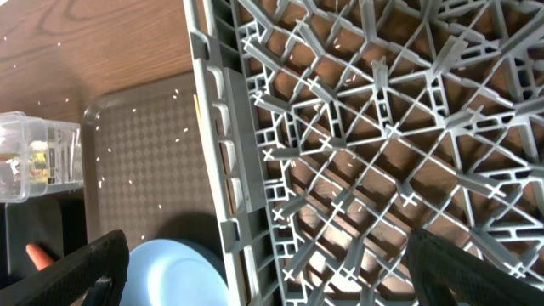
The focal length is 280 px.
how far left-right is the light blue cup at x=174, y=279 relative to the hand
Probably 13.9 cm to the left.

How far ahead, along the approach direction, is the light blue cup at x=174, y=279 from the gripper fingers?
Roughly 21.2 cm.

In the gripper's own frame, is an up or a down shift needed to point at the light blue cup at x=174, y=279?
The gripper should go down.

